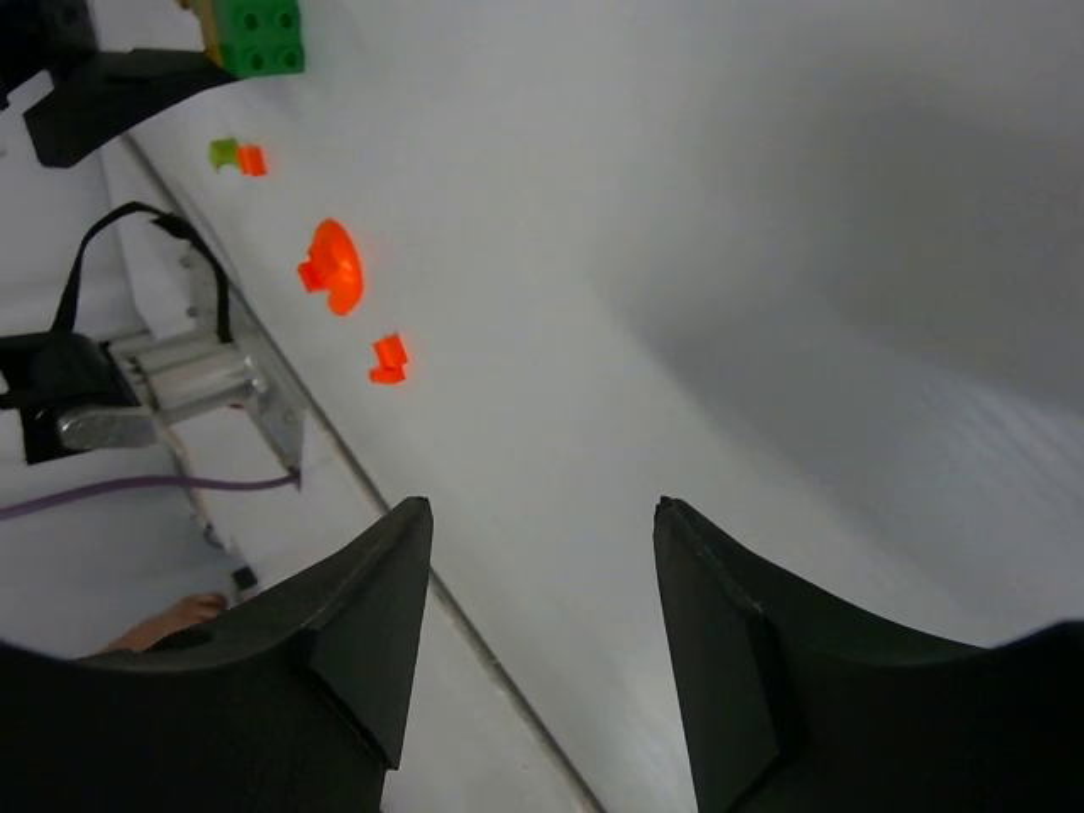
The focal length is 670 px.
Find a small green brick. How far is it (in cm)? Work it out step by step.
Pixel: (261, 43)
Edge pixels: (220, 40), (300, 32)
Size in pixels = √((300 - 220)² + (40 - 32)²) = 80 px
Real size ≈ 3.5 cm
Distance = focal length · real size / size in pixels = 670 · 3.5 / 80 = 29.3 cm
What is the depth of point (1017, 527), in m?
0.153
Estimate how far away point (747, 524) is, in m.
0.215
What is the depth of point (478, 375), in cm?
30.2
